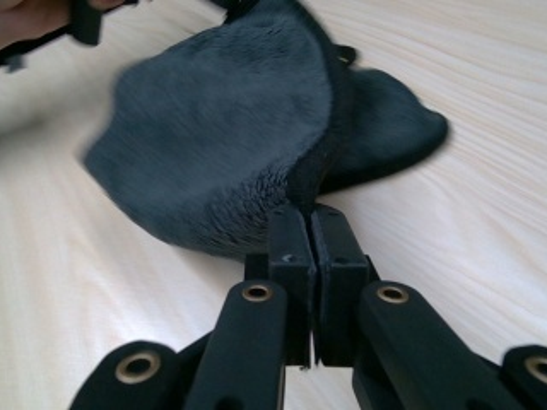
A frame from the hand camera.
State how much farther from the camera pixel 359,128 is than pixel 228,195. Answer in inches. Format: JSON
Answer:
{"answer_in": 2.9}
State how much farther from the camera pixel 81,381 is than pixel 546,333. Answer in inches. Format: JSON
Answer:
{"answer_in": 1.0}
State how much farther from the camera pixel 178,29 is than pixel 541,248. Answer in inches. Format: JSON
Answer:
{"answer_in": 9.3}
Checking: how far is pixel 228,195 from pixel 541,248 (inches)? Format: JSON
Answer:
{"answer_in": 5.8}
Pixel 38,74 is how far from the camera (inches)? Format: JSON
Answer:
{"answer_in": 16.5}
